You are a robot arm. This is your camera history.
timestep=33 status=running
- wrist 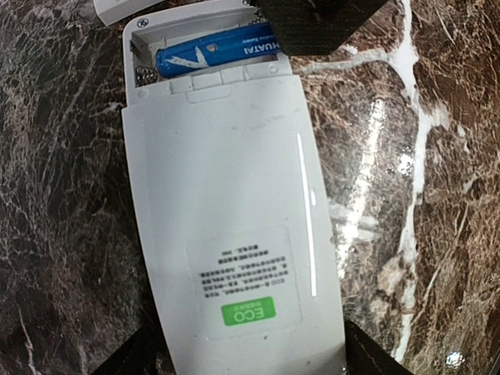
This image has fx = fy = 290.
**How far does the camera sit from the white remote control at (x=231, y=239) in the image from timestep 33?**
The camera is 7.7 cm from the white remote control at (x=231, y=239) in the image from timestep 33.

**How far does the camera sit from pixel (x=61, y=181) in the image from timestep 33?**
Approximately 9.3 cm.

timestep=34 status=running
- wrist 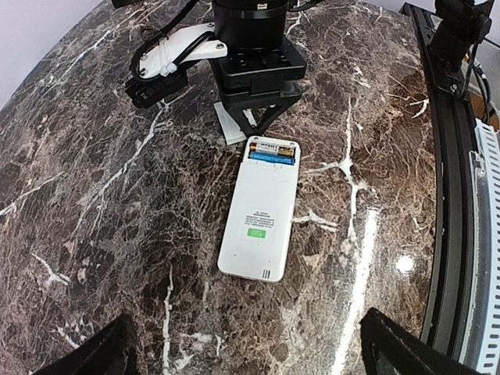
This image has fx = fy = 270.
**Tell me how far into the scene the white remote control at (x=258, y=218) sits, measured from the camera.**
Roughly 22.2 cm from the viewpoint.

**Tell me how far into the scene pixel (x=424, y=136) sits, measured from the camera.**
I'd estimate 27.3 cm.

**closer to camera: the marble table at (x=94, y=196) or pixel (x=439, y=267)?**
That would be pixel (x=439, y=267).

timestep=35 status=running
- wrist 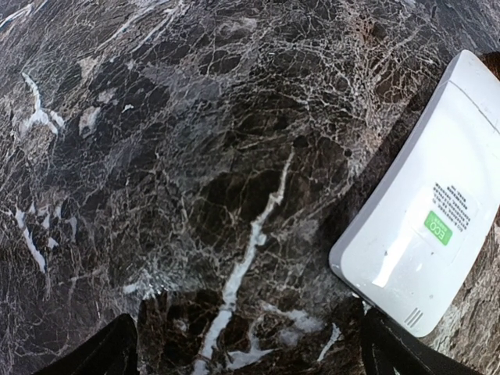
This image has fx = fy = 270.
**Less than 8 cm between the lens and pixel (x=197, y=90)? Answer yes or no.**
no

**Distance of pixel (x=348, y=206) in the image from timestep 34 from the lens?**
24.3 cm.

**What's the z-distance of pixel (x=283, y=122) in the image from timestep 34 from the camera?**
28.7 cm, roughly.

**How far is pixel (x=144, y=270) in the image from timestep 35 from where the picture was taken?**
It's about 10.3 cm away.

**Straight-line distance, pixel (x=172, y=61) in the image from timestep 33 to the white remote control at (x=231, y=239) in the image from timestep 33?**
I get 5.5 cm.

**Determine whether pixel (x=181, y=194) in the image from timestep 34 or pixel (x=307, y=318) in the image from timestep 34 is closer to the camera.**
I'd say pixel (x=307, y=318) in the image from timestep 34.

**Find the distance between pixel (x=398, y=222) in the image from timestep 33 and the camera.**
Somewhere near 9.6 cm.

